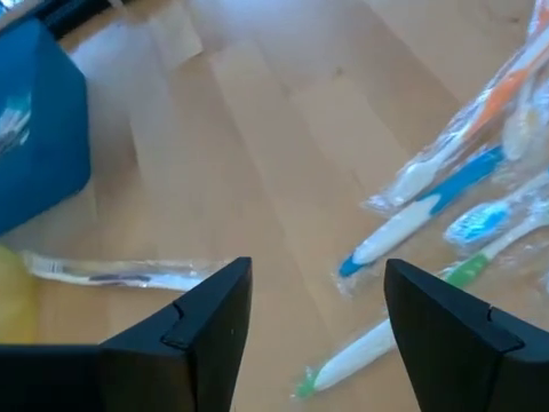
**Question:** Find the depth of the spot at column 382, row 153.
**Answer:** 9.5 inches

**Question:** Can you tell if the spot at column 76, row 219 is closer to the camera than the spot at column 316, row 142?
**Answer:** Nope

**Question:** depth of the spot at column 133, row 102
**Answer:** 14.4 inches

**Question:** At what distance from the camera does the spot at column 293, row 129 appear?
**Answer:** 10.9 inches

**Question:** How far does the camera sit from the spot at column 466, row 110?
**Answer:** 9.1 inches

**Question:** Judging from the image, how far is the spot at column 382, row 153 from the spot at column 76, row 219?
**Answer:** 10.3 inches

**Question:** What depth would a depth sensor at the camera report for the spot at column 12, row 266?
**Answer:** 11.6 inches

